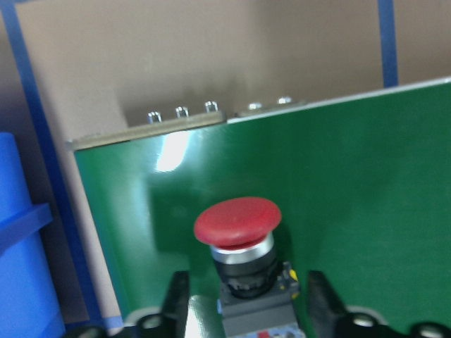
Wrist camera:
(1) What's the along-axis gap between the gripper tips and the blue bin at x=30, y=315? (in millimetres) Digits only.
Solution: 43
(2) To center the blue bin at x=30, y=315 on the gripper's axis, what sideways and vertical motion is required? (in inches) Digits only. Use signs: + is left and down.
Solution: [+5.4, +1.6]
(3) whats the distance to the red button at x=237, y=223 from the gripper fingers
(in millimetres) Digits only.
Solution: 35
